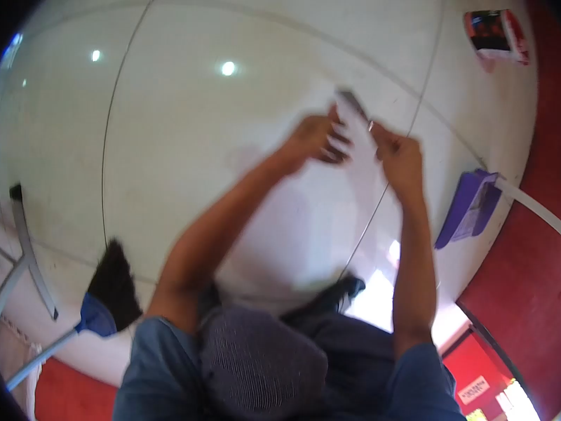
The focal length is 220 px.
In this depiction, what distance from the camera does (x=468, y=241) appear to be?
672 mm

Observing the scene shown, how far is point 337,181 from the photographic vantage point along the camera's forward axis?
1.372 feet

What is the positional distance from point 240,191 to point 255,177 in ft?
0.093

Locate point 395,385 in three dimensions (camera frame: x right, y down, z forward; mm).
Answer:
(168, 262, 206)

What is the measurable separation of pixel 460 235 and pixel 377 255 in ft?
1.503

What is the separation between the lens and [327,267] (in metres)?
0.534

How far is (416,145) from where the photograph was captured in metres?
0.250

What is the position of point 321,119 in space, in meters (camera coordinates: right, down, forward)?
(0.055, -0.128, 0.277)

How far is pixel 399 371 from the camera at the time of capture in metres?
0.215

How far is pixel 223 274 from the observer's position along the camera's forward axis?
0.485 meters

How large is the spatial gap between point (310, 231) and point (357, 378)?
33.3 centimetres

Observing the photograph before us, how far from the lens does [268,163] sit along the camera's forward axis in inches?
11.14

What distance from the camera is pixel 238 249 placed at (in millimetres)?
469

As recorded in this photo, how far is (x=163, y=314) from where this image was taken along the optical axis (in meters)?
0.219

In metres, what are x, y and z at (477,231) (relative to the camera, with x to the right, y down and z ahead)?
(0.879, 0.083, 0.659)
